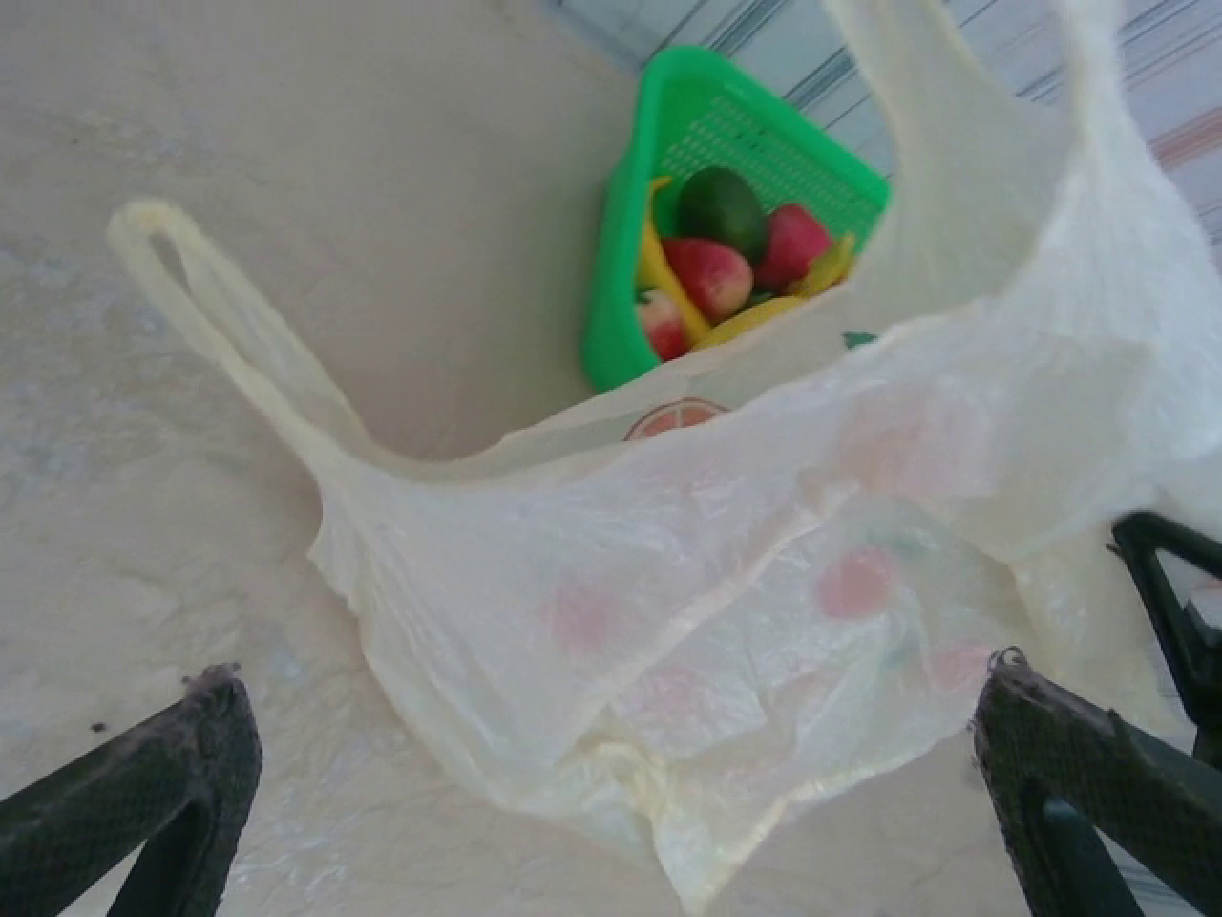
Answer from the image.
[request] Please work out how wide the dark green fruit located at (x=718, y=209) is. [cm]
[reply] 6.9 centimeters
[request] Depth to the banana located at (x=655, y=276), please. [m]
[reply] 0.502 meters
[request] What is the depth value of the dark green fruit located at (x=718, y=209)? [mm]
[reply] 536 millimeters
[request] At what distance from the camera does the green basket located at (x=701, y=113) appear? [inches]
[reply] 20.7 inches
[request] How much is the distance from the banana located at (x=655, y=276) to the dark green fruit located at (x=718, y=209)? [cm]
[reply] 8.1 centimeters
